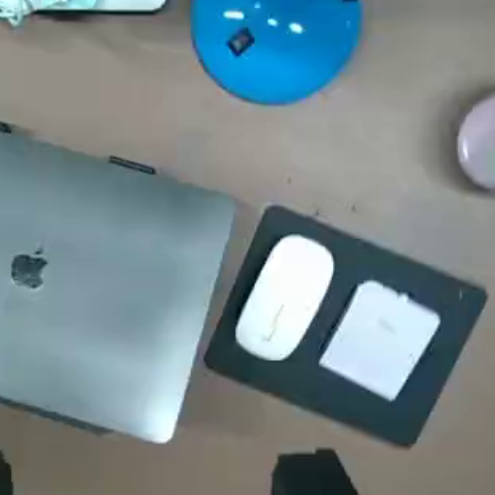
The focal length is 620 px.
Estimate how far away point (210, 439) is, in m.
0.586
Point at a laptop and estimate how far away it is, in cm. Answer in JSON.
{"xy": [26, 281], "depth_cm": 51.1}
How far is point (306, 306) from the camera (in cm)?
53.0
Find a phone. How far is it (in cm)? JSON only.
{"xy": [377, 338], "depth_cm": 53.6}
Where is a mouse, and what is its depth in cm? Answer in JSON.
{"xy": [282, 297], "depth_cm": 53.0}
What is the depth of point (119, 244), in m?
0.516
